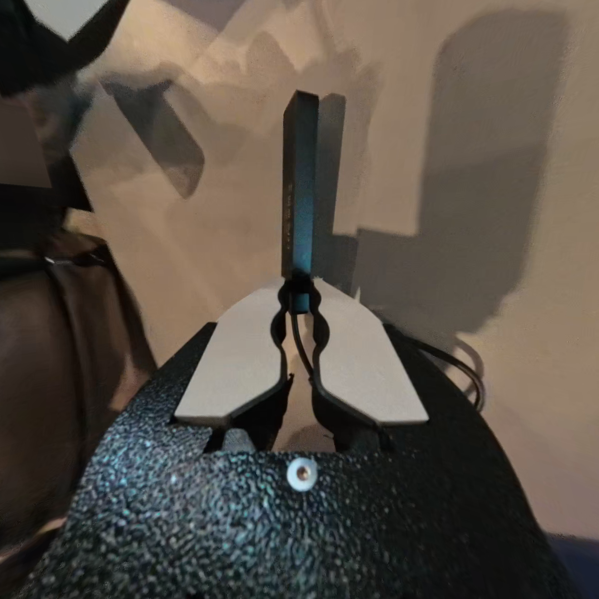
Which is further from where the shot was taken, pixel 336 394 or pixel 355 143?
pixel 355 143

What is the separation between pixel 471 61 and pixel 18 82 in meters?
0.22

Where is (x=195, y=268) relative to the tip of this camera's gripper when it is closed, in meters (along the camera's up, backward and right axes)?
(0.017, -0.073, -0.090)

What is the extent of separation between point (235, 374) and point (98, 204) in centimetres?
28.8

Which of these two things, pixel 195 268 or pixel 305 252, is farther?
pixel 195 268

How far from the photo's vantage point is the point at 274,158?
167mm

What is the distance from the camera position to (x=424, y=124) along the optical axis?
5.06 inches

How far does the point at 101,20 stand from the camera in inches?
4.69

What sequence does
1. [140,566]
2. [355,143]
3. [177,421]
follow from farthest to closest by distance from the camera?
[355,143] > [177,421] > [140,566]

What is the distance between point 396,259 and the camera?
0.481 feet

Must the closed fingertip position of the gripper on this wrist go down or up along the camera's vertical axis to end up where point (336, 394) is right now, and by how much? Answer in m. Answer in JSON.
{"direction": "down", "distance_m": 0.036}

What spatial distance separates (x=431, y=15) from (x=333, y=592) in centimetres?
20.4

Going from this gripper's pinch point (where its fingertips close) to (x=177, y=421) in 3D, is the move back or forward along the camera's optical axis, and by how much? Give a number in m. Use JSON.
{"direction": "back", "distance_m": 0.081}

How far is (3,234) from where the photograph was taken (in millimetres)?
105

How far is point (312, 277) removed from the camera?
171mm

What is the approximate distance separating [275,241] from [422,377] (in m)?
0.13

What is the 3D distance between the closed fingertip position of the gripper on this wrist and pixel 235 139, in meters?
0.12

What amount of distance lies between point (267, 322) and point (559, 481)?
0.584 ft

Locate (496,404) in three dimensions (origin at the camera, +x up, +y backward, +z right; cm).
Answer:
(-5.8, -13.9, 10.9)

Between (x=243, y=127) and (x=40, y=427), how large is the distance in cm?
28.2

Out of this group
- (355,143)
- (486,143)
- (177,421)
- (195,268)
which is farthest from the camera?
(195,268)

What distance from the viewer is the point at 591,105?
10.3 centimetres

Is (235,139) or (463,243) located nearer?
(463,243)

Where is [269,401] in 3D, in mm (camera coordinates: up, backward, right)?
(-28, -68, -8)

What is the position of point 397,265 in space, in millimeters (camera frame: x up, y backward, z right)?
(20, -147, 57)

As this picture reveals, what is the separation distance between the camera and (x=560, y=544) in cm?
13.8

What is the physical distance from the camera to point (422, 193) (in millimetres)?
135
